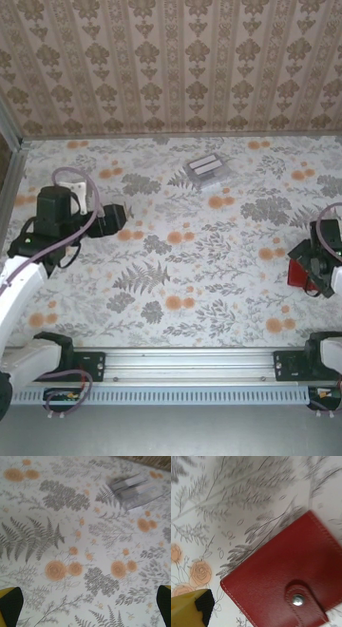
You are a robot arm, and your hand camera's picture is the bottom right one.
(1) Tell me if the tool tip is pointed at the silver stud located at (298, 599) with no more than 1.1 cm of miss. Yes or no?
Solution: no
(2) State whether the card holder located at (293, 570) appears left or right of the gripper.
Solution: right
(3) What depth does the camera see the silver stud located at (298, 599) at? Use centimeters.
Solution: 11.3
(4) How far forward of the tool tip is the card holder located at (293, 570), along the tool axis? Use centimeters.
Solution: 2.5
